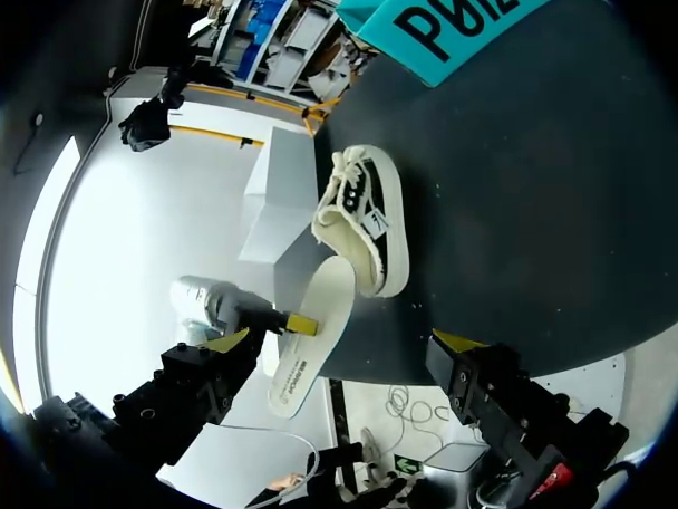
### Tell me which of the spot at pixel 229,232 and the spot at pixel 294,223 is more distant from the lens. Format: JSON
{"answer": "spot at pixel 229,232"}

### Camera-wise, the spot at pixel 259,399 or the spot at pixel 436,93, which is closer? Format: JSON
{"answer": "spot at pixel 436,93"}

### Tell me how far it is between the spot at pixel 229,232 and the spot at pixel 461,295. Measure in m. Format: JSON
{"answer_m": 1.68}

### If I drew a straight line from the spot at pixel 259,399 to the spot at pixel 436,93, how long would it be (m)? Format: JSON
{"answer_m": 1.82}

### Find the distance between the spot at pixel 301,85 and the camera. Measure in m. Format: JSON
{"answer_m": 2.19}

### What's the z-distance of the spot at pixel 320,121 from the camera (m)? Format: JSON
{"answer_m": 2.06}

